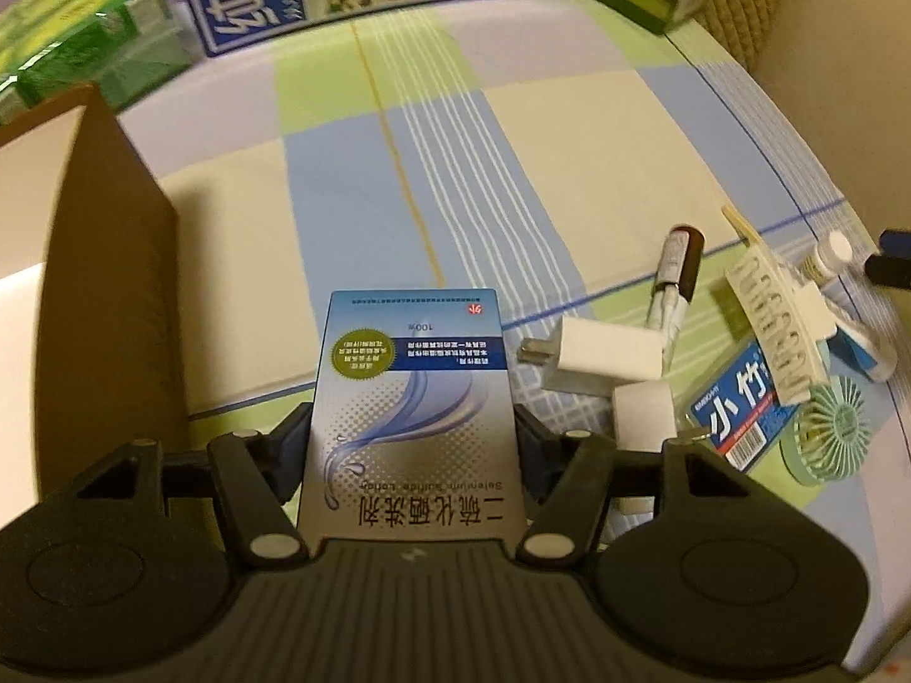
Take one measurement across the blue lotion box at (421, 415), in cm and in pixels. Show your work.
Physical span ≈ 5.8 cm
Opposite edges: (313, 412), (514, 418)
Apparent span = √((514 - 313)² + (418 - 412)²) = 201 px
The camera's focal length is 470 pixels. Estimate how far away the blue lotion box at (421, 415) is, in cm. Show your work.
Depth = focal length × physical span / apparent span = 470 × 5.8 / 201 = 13.6 cm
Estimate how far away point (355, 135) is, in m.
0.30
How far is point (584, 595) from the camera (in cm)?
4.8
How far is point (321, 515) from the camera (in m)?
0.11
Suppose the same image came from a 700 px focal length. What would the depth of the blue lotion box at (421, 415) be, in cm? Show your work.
Depth = focal length × physical span / apparent span = 700 × 5.8 / 201 = 20.2 cm
